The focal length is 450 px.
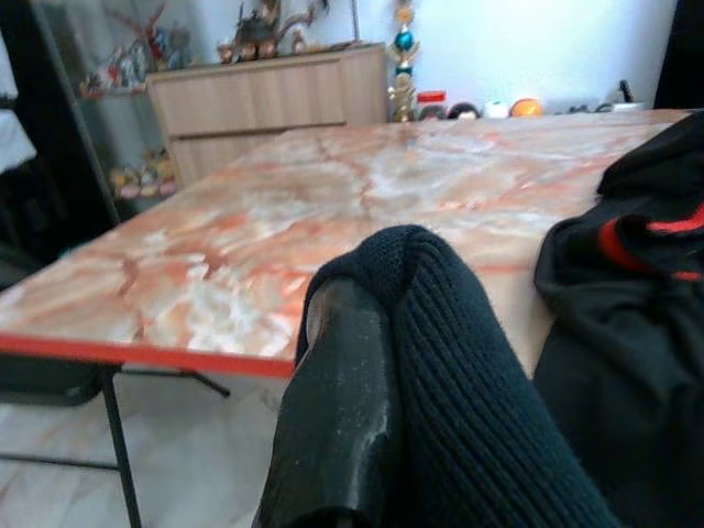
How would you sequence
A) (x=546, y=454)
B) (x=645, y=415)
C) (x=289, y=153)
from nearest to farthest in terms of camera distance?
(x=546, y=454)
(x=645, y=415)
(x=289, y=153)

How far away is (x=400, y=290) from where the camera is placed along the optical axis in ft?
0.25

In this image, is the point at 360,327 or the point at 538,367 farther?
the point at 538,367

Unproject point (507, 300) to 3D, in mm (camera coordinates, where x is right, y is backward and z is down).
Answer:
(117, -347, 27)

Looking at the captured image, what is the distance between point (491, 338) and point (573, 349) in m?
0.22

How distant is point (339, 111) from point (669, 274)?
3.371ft

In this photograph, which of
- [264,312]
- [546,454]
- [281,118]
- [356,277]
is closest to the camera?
[546,454]

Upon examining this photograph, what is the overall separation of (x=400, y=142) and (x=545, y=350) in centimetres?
68.3

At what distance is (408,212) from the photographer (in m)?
0.54

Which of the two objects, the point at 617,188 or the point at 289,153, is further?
the point at 289,153

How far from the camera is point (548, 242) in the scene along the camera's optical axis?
36.9 centimetres

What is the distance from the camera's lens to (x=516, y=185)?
22.97 inches

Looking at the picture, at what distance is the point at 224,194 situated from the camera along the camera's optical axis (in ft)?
2.27

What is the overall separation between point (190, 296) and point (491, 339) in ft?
1.24

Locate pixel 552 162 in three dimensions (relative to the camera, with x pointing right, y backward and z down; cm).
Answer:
(29.2, -66.5, -15.3)

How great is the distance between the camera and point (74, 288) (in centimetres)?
44.7

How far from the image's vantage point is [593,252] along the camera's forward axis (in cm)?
30.7

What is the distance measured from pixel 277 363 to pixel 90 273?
28.5 centimetres

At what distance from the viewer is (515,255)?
1.345ft

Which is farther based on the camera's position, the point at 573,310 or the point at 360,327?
the point at 573,310

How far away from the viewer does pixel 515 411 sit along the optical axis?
0.06 metres

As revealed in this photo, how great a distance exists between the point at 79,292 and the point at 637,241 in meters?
0.48

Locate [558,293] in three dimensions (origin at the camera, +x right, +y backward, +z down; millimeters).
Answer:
(128, -285, 17)
